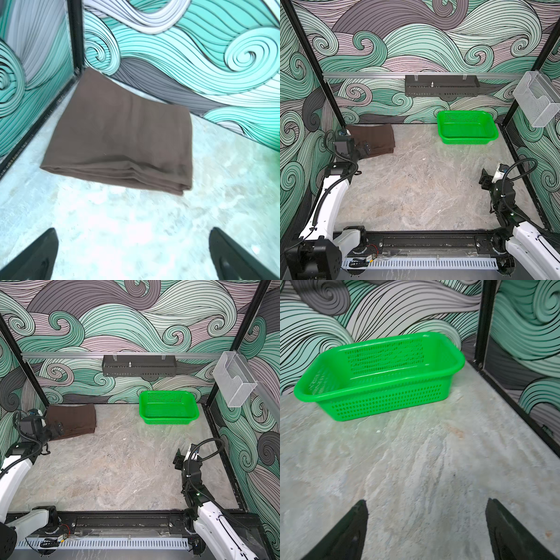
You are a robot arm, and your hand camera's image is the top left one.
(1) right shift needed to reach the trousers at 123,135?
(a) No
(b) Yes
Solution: a
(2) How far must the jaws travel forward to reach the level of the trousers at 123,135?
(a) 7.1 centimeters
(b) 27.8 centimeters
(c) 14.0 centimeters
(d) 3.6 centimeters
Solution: b
